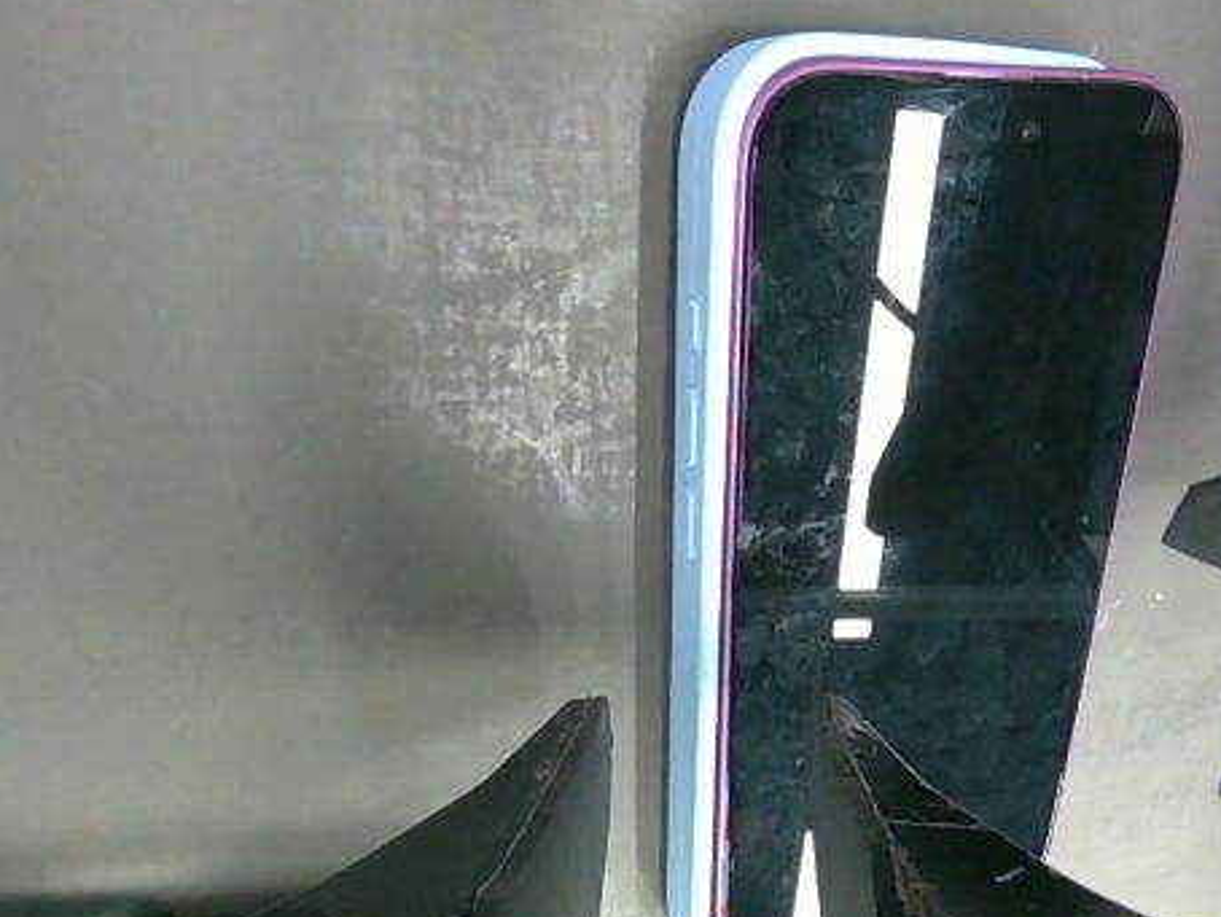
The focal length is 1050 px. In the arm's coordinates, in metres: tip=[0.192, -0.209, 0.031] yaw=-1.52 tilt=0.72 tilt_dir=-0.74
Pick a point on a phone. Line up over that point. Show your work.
Phone: pixel (921, 251)
Going straight down, the gripper lands at: (638, 670)
Gap right in the picture ≈ 0.036 m
Gap up in the picture ≈ 0.063 m
Picture right, in the arm's axes = (cos(yaw), sin(yaw)) = (cos(-1.52), sin(-1.52)) = (0.051, -0.999)
Picture up, in the arm's axes = (-sin(yaw), cos(yaw)) = (0.999, 0.051)
Move = gap right × picture right + gap up × picture up = 0.036 × (0.051, -0.999) + 0.063 × (0.999, 0.051) = (0.065, -0.033) m
New position = tip + move = (0.192, -0.209) + (0.065, -0.033) = (0.257, -0.242) m
Length of the move = √(0.065² + (-0.033)²) = 0.073 m
Lined up before the move (within 0.02 m)? 0.073 ≥ 0.02, so no
